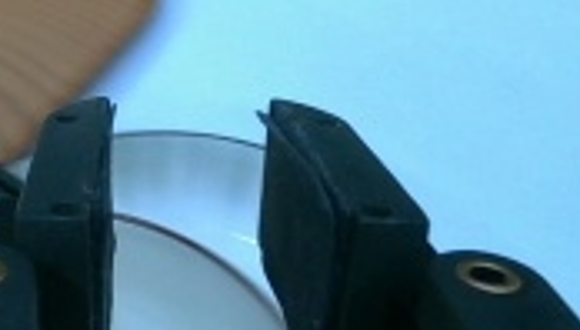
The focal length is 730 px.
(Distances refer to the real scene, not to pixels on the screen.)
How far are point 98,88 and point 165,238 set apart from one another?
0.12 meters

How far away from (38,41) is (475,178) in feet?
0.53

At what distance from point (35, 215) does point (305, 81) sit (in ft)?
0.69

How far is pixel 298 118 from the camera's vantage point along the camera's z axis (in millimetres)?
98

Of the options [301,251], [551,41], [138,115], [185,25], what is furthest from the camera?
[551,41]

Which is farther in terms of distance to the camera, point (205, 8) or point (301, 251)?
point (205, 8)

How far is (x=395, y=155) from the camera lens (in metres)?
0.27

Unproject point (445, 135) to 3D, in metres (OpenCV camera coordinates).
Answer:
(0.053, -0.011, 0.275)

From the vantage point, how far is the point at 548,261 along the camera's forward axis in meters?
0.26

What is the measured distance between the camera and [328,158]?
88mm

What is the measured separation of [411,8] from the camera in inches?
11.98

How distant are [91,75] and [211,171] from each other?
0.07m

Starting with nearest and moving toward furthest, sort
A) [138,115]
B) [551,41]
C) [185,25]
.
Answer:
[138,115]
[185,25]
[551,41]

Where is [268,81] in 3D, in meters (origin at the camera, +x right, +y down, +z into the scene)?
(-0.009, -0.031, 0.273)

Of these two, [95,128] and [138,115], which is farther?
[138,115]

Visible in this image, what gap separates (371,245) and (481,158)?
0.20 metres

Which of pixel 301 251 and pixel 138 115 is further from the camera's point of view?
pixel 138 115

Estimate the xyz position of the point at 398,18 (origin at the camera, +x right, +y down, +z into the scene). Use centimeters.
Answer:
(4.1, -5.8, 30.0)

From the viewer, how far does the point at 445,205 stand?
25.9 cm

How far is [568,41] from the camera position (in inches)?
12.17

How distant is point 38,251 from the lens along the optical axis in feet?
0.23

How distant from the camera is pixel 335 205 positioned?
3.16 inches

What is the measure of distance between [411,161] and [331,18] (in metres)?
0.07
